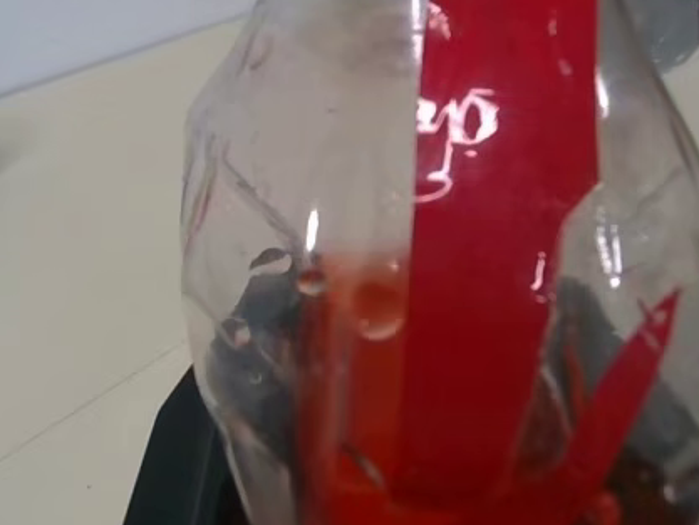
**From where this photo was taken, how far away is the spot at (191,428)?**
around 67 mm

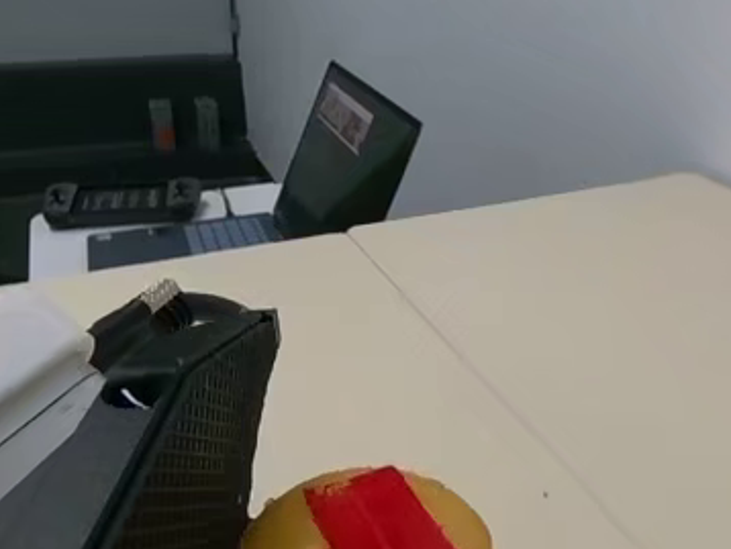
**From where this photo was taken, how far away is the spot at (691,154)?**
around 828 mm

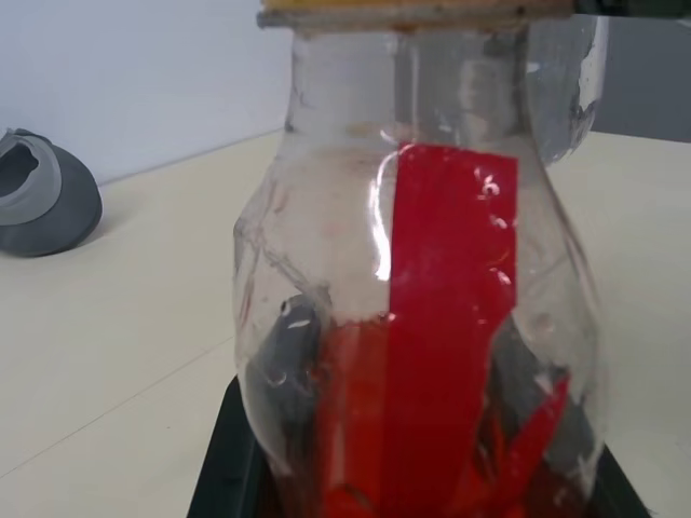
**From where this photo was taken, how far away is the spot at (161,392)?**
around 254 mm

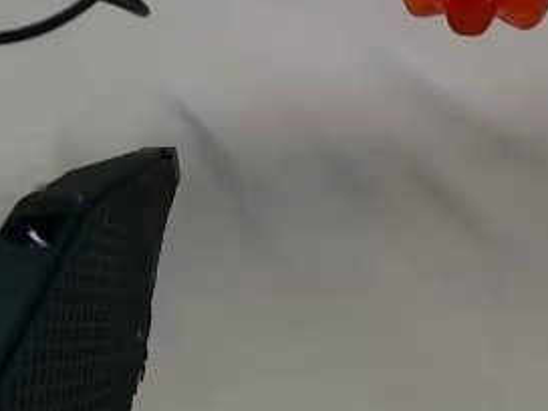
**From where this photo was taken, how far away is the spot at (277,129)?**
around 394 mm

